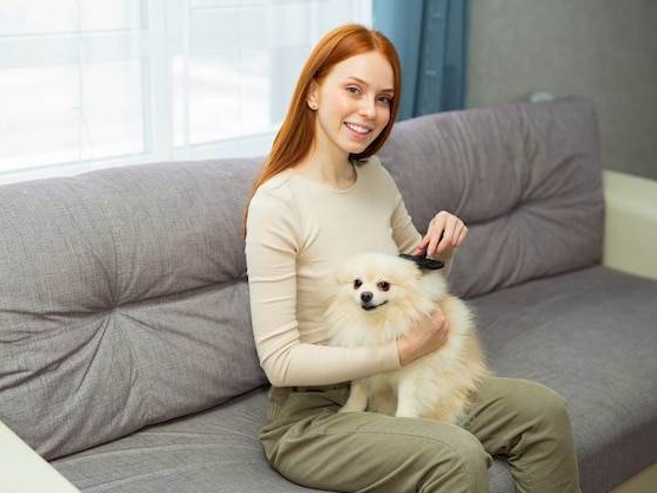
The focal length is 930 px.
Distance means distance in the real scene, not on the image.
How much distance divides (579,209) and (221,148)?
115 cm

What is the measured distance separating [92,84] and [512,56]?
1751 millimetres

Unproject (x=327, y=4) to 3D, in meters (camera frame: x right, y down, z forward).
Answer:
(0.00, -0.72, 2.77)

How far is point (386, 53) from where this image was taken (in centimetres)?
185

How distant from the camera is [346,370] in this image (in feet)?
5.77

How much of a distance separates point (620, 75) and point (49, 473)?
330cm

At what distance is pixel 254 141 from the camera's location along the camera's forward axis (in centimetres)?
269

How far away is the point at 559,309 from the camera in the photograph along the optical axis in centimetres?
263

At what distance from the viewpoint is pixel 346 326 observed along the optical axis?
181 cm

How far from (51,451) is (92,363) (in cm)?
19

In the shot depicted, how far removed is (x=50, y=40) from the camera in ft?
7.18

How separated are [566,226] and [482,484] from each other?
57.6 inches

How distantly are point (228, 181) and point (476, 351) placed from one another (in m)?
0.68

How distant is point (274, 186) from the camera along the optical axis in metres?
1.82

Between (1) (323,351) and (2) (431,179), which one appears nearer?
(1) (323,351)

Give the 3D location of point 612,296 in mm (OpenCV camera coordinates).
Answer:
(835, 146, 2730)

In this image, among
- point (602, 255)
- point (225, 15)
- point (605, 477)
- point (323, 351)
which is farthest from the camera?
point (602, 255)

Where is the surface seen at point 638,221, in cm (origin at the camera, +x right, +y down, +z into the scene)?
(97, -8, 291)

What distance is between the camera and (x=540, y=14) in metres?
3.51

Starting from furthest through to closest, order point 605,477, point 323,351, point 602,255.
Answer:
point 602,255 → point 605,477 → point 323,351

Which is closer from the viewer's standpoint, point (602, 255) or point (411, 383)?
point (411, 383)

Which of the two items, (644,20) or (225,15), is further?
(644,20)

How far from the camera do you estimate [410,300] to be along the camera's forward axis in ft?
5.92
